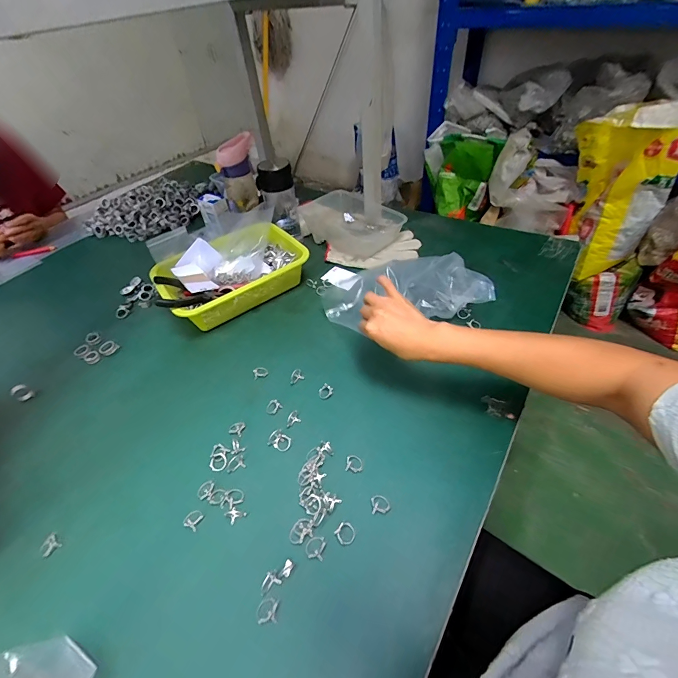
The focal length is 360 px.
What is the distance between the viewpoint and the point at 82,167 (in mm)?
1787

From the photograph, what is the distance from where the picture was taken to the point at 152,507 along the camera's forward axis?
451 mm

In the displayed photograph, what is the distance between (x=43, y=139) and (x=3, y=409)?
167.8 centimetres

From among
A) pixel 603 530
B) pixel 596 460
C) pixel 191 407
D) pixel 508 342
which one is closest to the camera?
pixel 508 342

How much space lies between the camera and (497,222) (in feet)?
5.002

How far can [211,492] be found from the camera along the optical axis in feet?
1.449

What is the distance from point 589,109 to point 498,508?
4.562 feet

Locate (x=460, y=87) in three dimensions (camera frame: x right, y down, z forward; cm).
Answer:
(57.8, -119.3, 169.0)

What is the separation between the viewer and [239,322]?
675 mm

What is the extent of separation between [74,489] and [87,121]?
198.2 centimetres

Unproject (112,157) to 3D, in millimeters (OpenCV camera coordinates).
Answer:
(-1209, -969, 1901)

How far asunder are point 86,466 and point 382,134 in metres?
0.809

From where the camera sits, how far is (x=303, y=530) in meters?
0.400

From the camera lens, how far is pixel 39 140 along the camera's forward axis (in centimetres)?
160.9

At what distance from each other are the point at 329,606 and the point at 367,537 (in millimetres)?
73

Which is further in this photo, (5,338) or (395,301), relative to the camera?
(5,338)

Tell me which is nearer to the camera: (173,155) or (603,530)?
(603,530)

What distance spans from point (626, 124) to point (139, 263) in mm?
1442

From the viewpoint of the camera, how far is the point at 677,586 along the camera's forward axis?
220 mm

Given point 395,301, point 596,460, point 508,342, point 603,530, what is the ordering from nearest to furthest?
point 508,342
point 395,301
point 603,530
point 596,460

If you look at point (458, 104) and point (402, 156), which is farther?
point (402, 156)

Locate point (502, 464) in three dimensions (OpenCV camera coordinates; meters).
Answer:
(0.202, 0.156, 0.441)

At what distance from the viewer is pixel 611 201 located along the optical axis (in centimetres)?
126.6
